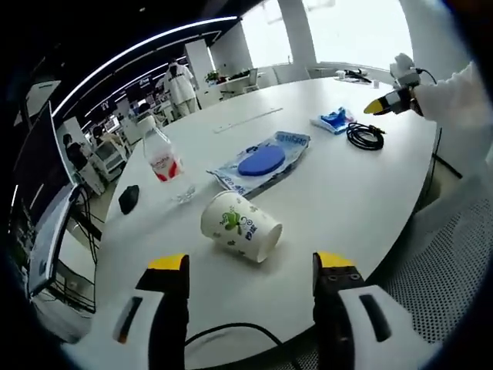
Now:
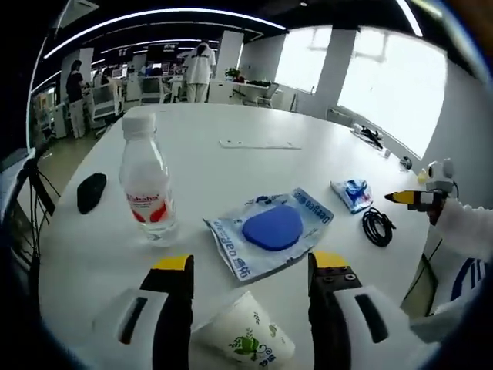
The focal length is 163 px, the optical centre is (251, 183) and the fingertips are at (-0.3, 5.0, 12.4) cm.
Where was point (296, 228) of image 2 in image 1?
[279, 156]
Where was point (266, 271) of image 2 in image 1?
[257, 186]
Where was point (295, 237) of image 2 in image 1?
[278, 161]
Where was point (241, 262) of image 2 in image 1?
[238, 187]
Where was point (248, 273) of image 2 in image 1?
[244, 191]
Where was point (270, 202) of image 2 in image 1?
[257, 148]
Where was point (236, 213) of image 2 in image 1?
[231, 162]
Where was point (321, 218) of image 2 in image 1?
[300, 143]
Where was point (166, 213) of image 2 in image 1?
[177, 168]
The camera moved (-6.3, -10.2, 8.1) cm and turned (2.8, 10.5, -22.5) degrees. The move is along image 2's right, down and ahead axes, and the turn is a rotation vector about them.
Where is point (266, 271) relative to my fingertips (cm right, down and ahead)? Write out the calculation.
Same point in image 1: (257, 186)
Lens distortion: too large to triangulate
Depth by eye ~ 19.0 cm
Right of the camera ~ 2.1 cm
Down from the camera ~ 11.5 cm
From the fingertips = (right, down, depth) - fingertips = (2.1, 11.5, 19.0) - (-0.3, 5.0, 12.4) = (2.4, 6.5, 6.6) cm
Would closing now pinch that exact spot? no
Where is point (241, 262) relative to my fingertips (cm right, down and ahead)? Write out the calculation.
Same point in image 1: (238, 187)
Lens distortion: too large to triangulate
Depth by eye ~ 19.3 cm
Right of the camera ~ -1.2 cm
Down from the camera ~ 10.2 cm
From the fingertips = (right, down, depth) - fingertips = (-1.2, 10.2, 19.3) - (-0.3, 5.0, 12.4) = (-0.9, 5.2, 6.9) cm
Would closing now pinch that exact spot? no
